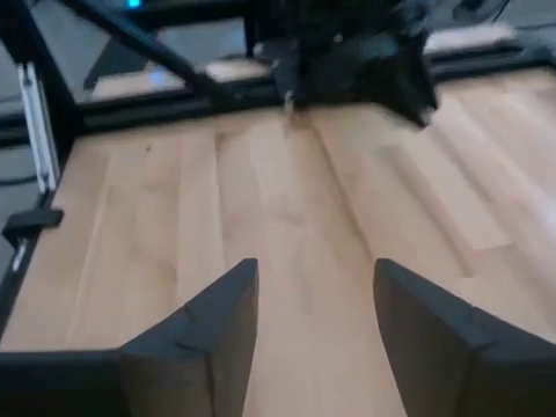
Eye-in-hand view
Input: Depth order question: does the spot at pixel 108,160 come after the spot at pixel 469,309 going away from the camera? Reply YES or NO.
Output: YES
Input: Depth order question: does the spot at pixel 167,92 come after the spot at pixel 222,400 going away from the camera? Reply YES or NO.
Output: YES
Input: Depth order question: does the spot at pixel 507,78 come after the spot at pixel 372,386 going away from the camera? Reply YES or NO.
Output: YES
